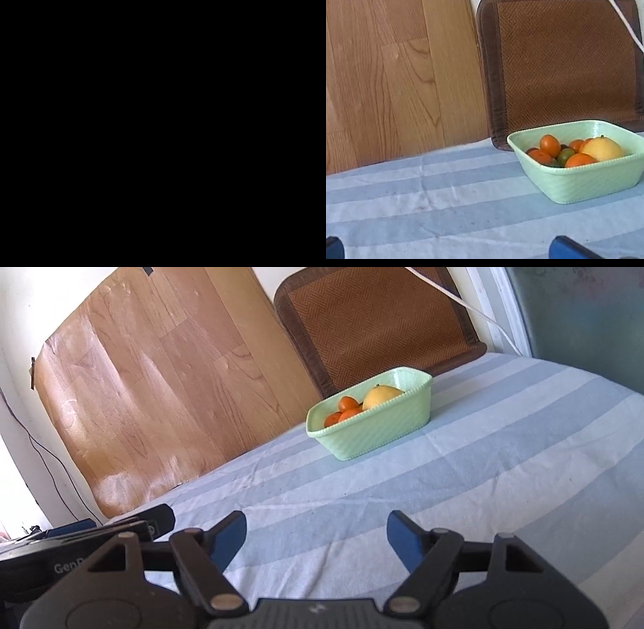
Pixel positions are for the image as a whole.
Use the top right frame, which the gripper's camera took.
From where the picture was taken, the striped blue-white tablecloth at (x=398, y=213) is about 398 mm away.
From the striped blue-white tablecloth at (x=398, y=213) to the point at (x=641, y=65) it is 620 mm.
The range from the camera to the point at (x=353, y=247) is 331 mm.
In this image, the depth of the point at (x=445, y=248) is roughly 322 mm.
